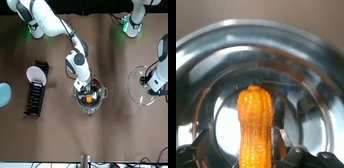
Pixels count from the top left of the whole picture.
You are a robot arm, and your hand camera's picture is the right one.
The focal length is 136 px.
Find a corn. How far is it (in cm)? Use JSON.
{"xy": [255, 123], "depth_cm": 12.7}
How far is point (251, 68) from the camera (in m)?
0.164
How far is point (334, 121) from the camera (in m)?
0.132
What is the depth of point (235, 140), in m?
0.190
